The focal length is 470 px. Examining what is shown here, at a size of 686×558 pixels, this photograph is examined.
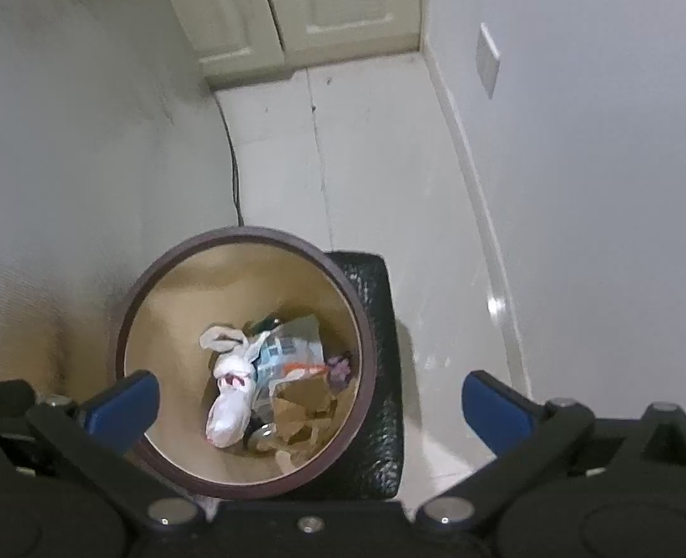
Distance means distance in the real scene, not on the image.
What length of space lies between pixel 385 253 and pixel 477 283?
0.656ft

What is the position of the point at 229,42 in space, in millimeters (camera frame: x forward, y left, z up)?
(994, 264, 560)

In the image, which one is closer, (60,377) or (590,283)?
(60,377)

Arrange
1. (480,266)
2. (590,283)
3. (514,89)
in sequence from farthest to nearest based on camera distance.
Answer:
(480,266) > (514,89) > (590,283)

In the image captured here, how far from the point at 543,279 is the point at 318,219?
513mm

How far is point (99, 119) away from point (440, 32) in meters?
0.77

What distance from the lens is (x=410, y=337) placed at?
2.993 ft

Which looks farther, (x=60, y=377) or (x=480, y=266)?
(x=480, y=266)

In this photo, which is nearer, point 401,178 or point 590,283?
point 590,283

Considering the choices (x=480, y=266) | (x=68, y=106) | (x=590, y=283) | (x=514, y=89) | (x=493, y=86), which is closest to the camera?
(x=68, y=106)

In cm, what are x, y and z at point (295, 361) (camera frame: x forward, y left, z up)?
(57.2, 5.7, -10.2)

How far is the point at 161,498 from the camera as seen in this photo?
5.7cm

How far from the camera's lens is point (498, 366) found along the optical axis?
87.6 centimetres

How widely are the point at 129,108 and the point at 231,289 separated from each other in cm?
31.5

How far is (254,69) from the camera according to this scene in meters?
1.10

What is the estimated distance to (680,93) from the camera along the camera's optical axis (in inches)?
10.89

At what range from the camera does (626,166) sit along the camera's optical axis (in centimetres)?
38.8

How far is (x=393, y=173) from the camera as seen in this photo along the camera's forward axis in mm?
1032

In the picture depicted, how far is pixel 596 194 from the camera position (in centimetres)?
46.4

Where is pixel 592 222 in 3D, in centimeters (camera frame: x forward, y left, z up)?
(48.7, -28.9, 6.2)

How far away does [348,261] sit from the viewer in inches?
27.64

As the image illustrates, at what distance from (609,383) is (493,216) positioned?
458mm

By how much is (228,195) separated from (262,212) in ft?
0.29
